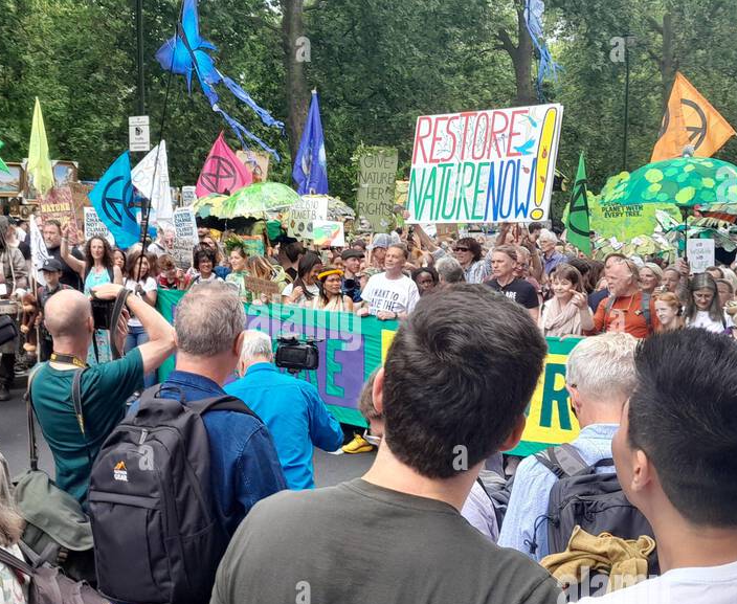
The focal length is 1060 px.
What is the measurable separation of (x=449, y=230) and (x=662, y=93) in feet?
50.7

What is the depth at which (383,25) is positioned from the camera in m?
29.6

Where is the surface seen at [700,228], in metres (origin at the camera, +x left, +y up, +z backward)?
(-6.64, 1.44, -21.82)

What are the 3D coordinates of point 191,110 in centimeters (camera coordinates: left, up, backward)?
(478, 513, -2860)

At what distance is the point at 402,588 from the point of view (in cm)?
157

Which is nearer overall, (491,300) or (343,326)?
(491,300)

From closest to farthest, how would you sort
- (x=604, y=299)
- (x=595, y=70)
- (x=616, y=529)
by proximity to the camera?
(x=616, y=529) < (x=604, y=299) < (x=595, y=70)

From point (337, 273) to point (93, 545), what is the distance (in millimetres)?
9669

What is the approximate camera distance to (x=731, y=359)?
1.83 m

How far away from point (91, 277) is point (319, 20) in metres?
20.2

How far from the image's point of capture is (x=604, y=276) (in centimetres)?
954

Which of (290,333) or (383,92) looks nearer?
(290,333)

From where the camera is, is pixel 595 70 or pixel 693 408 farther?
pixel 595 70

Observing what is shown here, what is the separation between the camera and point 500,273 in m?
10.0

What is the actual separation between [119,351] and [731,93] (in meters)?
36.7

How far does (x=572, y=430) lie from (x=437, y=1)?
23840 millimetres

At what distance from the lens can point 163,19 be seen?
2753 cm

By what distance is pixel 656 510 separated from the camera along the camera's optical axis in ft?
5.92

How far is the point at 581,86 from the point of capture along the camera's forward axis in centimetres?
3899

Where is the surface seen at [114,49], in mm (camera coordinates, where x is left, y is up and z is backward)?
(6872, 6803, -28757)

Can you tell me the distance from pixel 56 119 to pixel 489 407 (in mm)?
27616

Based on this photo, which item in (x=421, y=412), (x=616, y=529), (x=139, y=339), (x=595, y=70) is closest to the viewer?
(x=421, y=412)

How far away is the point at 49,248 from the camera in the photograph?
1353 cm
